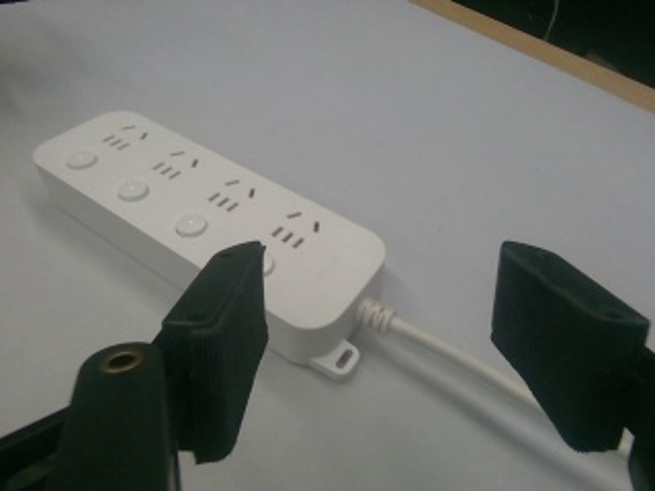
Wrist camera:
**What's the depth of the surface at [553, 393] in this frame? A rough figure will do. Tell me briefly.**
It's roughly 3 inches from the lens.

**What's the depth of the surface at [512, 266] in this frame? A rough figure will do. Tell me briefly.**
It's roughly 4 inches from the lens.

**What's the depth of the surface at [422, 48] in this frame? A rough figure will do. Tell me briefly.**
It's roughly 18 inches from the lens.

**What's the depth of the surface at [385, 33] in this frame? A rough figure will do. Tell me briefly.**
It's roughly 18 inches from the lens.

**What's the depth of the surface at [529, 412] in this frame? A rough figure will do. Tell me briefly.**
It's roughly 8 inches from the lens.

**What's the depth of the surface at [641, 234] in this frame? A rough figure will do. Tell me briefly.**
It's roughly 11 inches from the lens.

